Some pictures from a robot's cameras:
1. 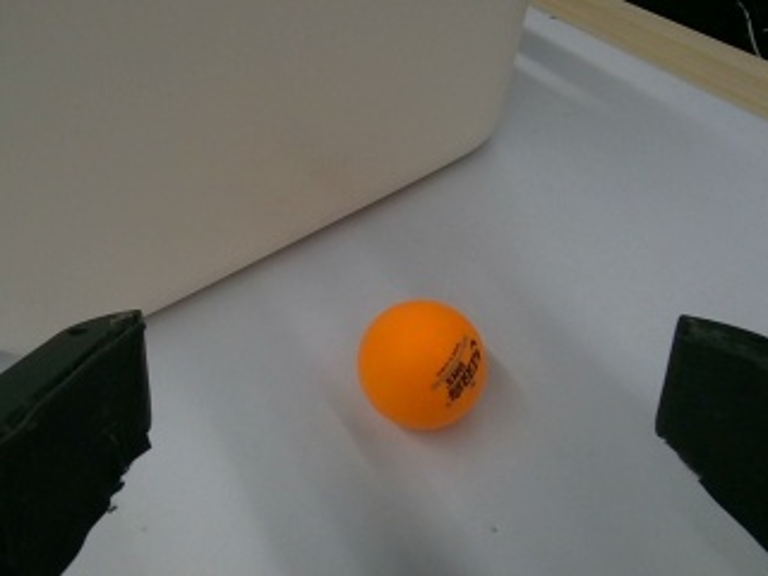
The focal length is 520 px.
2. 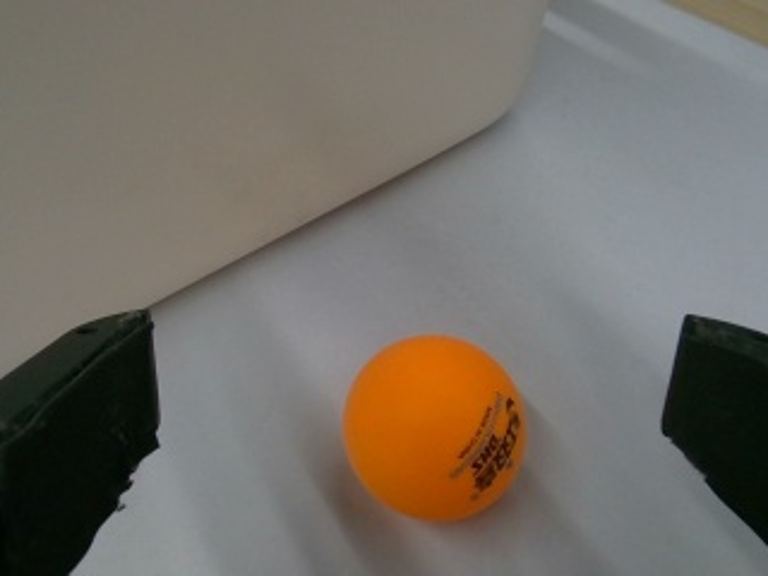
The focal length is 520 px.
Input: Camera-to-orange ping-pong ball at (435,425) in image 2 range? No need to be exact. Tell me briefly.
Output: Looks like 101 mm.
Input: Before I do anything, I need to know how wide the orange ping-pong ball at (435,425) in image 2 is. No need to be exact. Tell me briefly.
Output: 38 mm or so.
